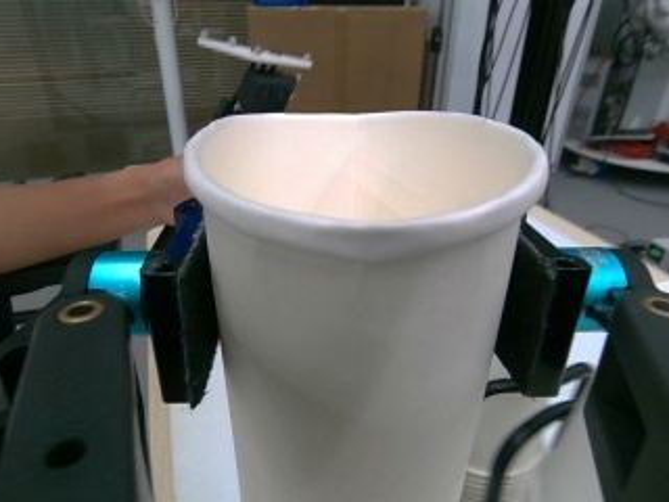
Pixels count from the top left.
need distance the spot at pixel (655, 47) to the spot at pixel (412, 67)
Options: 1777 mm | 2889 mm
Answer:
1777 mm
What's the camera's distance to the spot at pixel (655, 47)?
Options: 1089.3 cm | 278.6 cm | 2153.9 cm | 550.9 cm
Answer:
278.6 cm
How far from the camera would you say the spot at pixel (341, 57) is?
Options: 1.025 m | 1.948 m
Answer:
1.948 m
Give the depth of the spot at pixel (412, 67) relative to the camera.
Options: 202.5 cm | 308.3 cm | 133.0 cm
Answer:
202.5 cm
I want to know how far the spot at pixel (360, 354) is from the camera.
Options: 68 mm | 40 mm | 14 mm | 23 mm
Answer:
68 mm
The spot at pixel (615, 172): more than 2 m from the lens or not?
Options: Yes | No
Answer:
Yes
